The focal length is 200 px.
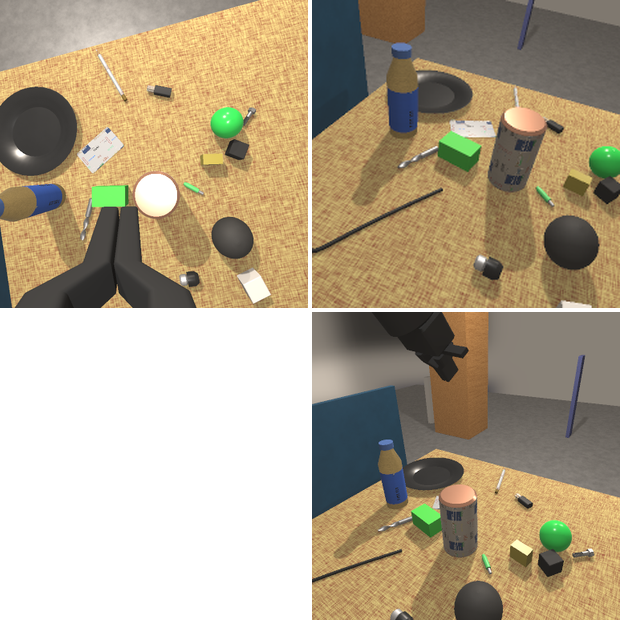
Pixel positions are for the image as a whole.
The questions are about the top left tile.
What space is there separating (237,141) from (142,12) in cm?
134.4

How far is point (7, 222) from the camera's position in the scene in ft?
1.338

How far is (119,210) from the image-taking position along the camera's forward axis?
1.311ft

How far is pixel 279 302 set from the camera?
371 mm

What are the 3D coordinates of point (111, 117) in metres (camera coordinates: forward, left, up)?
(0.419, 0.089, 0.075)

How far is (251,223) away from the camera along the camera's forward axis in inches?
15.20

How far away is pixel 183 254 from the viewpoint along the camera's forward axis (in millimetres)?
386

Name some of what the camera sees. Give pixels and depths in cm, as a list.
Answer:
- bottle (21, 203): 28.5 cm
- card (100, 149): 41.3 cm
- block (110, 195): 36.9 cm
- plug (193, 188): 38.9 cm
- ball (232, 237): 32.4 cm
- can (156, 194): 27.9 cm

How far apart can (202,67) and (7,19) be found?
5.448ft

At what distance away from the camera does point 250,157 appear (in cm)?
39.8

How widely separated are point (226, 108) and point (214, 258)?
27.6 cm

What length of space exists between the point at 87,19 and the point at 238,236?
1573 millimetres

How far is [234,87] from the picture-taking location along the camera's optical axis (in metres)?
0.413

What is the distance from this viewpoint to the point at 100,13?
135.5 centimetres

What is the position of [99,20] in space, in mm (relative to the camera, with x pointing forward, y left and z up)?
(1351, 368, 895)
